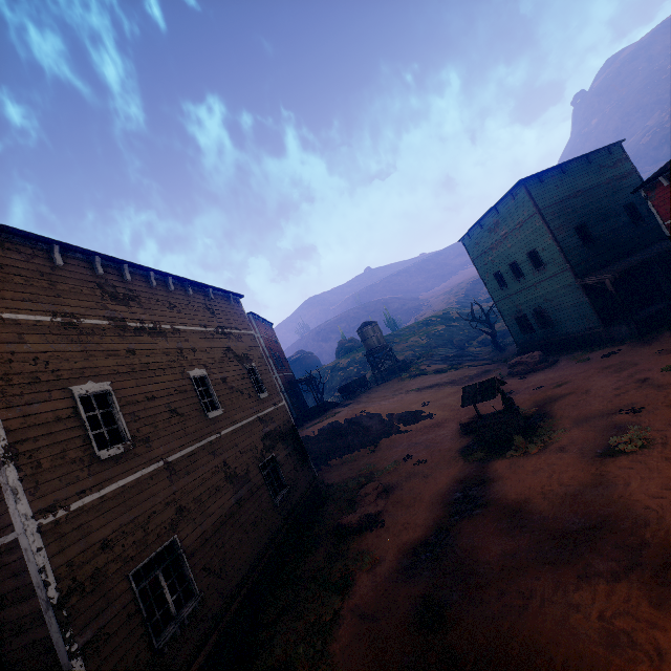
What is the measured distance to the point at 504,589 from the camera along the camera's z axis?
21.5ft

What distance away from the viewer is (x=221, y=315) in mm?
15281

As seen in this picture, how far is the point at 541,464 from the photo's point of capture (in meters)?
10.3

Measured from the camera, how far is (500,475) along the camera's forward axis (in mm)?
10859

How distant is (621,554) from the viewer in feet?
19.9

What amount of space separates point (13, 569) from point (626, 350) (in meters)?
23.3

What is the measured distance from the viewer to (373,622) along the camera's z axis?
727 cm

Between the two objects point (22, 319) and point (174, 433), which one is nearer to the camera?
point (22, 319)

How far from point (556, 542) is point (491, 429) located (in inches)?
259

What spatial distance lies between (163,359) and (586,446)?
13090 mm

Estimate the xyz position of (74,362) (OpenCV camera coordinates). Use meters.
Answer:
(-5.93, 0.61, 7.63)

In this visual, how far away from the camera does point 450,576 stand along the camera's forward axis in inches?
298

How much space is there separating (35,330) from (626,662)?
11551 millimetres

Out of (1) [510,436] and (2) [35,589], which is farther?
(1) [510,436]

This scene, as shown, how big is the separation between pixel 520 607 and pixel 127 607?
7.29m

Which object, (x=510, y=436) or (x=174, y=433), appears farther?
(x=510, y=436)

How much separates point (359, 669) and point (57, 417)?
763 centimetres

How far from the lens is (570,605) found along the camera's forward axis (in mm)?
5660

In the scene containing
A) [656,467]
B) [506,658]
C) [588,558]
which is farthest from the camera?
[656,467]

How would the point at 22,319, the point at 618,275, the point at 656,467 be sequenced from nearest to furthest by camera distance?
the point at 22,319
the point at 656,467
the point at 618,275

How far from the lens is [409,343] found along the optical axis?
1946 inches

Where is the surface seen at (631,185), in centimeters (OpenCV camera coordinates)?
(1923, -977, 2178)

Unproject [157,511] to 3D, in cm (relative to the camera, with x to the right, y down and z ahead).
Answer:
(-417, 412, 787)
